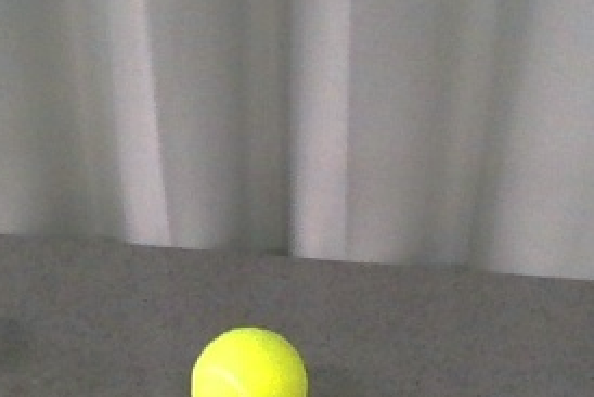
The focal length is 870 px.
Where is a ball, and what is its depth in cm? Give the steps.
Position in the image: (250, 385)
Edges: (191, 387), (306, 387)
Size in the image = 306 − 191 = 115 px
Real size ≈ 6.7 cm
Distance = focal length × real size ÷ size in the image = 870 × 6.7 ÷ 115 = 50.7 cm
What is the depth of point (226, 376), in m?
0.491
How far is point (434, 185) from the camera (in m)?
0.691
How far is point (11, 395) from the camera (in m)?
0.556
